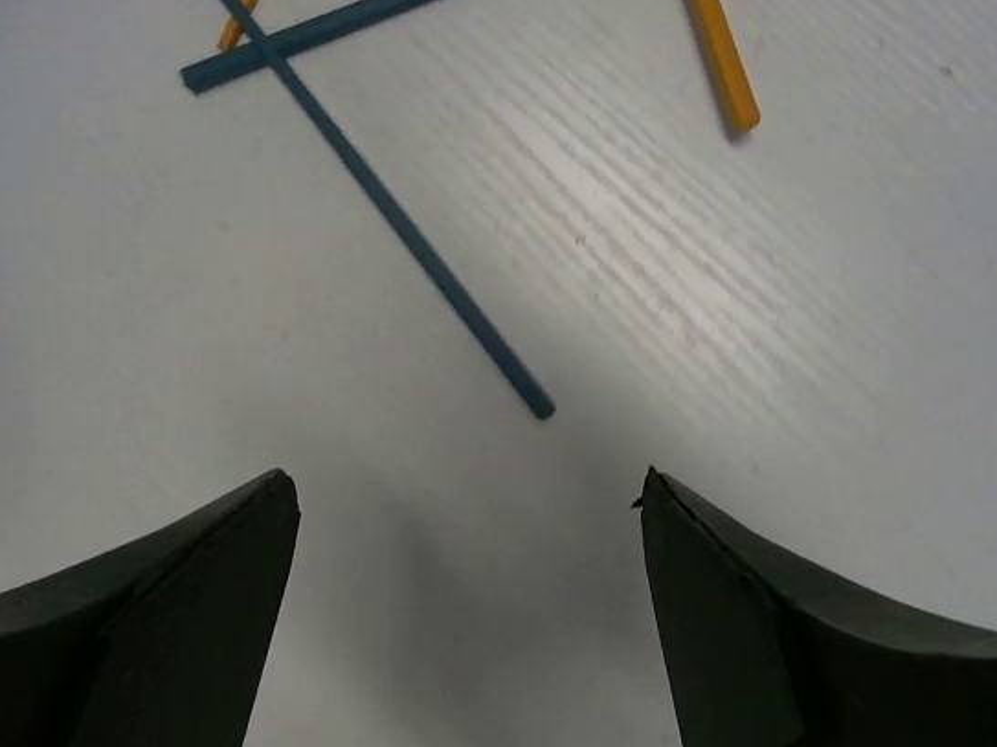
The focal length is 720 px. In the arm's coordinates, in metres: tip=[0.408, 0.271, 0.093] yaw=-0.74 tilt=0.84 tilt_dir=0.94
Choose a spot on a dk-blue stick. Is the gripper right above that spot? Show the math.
Dk-blue stick: at (540, 404)
Spot straight below the gripper: (507, 445)
Gap right in the picture ≈ 0.010 m
Gap up in the picture ≈ 0.013 m
Picture right, in the arm's axes = (cos(yaw), sin(yaw)) = (cos(-0.74), sin(-0.74)) = (0.738, -0.674)
Picture up, in the arm's axes = (-sin(yaw), cos(yaw)) = (0.674, 0.738)
Move = gap right * picture right + gap up * picture up = 0.010 * (0.738, -0.674) + 0.013 * (0.674, 0.738) = (0.016, 0.003) m
New position = tip + move = (0.408, 0.271) + (0.016, 0.003) = (0.424, 0.274) m
Length of the move = sqrt(0.016^2 + 0.003^2) = 0.016 m
Lined up (within 0.02 m)? 0.016 < 0.02, so yes
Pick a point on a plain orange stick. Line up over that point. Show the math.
Plain orange stick: at (250, 2)
Spot straight below the gripper: (507, 445)
Gap right in the picture ≈ -0.082 m
Gap up in the picture ≈ 0.138 m
Picture right, in the arm's axes = (cos(yaw), sin(yaw)) = (cos(-0.74), sin(-0.74)) = (0.738, -0.674)
Picture up, in the arm's axes = (-sin(yaw), cos(yaw)) = (0.674, 0.738)
Move = gap right * picture right + gap up * picture up = -0.082 * (0.738, -0.674) + 0.138 * (0.674, 0.738) = (0.032, 0.157) m
New position = tip + move = (0.408, 0.271) + (0.032, 0.157) = (0.440, 0.428) m
Length of the move = sqrt(0.032^2 + 0.157^2) = 0.160 m
Lined up before the move (within 0.02 m)? 0.160 >= 0.02, so no
